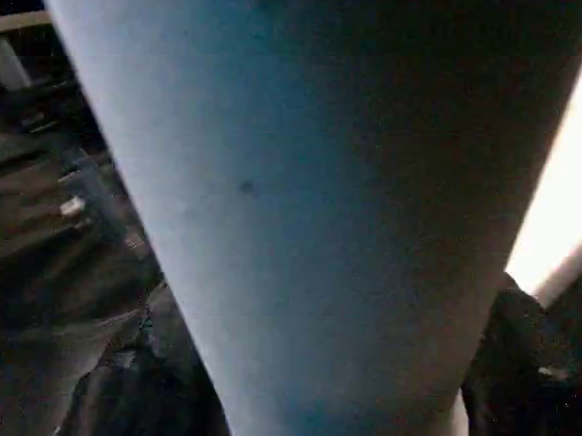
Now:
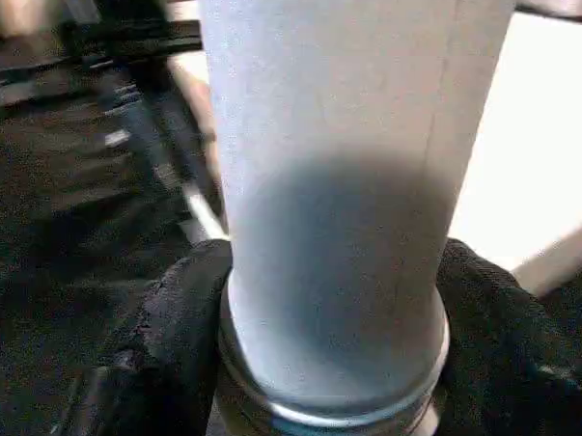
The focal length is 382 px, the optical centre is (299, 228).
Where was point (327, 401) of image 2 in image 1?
out of view
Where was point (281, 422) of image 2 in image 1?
out of view
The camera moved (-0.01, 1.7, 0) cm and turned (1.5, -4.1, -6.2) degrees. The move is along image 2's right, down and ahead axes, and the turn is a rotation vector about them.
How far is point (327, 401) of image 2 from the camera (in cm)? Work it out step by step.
Same point in image 1: out of view, so can't triangulate
Depth ≈ 7.0 cm
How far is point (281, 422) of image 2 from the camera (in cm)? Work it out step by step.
Same point in image 1: out of view, so can't triangulate
Depth ≈ 7.3 cm
